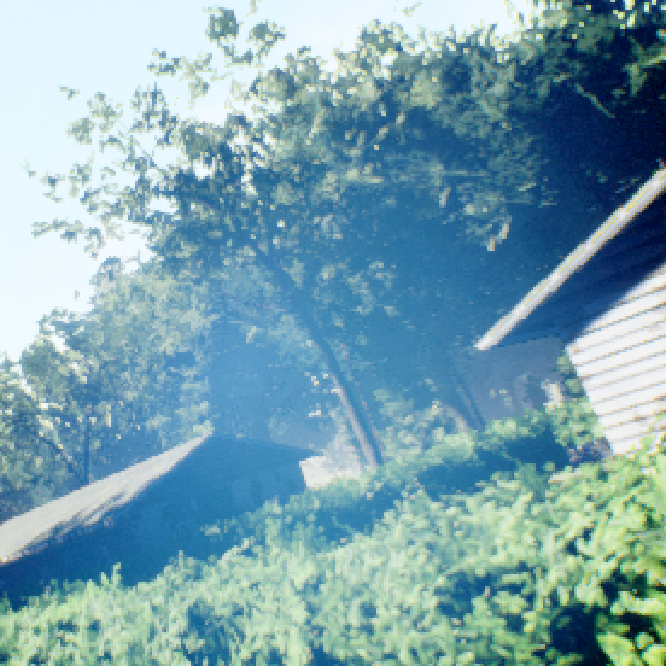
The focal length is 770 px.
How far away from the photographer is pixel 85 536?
31.1 meters

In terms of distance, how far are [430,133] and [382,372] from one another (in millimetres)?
22122

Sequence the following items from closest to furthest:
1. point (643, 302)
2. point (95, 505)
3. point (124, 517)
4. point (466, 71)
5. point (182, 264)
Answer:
1. point (643, 302)
2. point (124, 517)
3. point (95, 505)
4. point (182, 264)
5. point (466, 71)

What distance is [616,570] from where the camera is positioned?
505cm

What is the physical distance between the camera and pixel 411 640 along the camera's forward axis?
18.6 feet

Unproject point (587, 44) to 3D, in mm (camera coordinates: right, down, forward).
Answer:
(18545, -22160, 64969)

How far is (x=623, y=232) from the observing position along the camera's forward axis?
14.2 m

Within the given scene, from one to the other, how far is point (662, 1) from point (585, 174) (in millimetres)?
14323

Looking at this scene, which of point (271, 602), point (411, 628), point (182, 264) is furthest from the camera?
point (182, 264)

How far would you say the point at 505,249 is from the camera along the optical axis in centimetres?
8075

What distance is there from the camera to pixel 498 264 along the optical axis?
85495 millimetres

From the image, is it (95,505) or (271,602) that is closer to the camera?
(271,602)

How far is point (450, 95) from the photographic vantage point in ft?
222

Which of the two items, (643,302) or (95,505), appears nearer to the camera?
(643,302)

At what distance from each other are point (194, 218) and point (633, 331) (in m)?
29.7

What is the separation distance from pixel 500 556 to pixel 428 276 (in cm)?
6898

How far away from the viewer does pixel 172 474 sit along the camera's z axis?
31.4m

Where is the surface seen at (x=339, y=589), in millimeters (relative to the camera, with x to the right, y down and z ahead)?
(-7, 1952, 6047)

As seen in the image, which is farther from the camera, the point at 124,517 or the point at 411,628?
the point at 124,517

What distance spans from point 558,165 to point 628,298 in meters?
56.3

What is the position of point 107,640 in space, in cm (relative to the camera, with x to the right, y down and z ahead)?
(-242, 328, 792)

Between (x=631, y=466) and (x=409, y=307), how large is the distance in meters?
65.2

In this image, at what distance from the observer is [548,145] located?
65930 mm
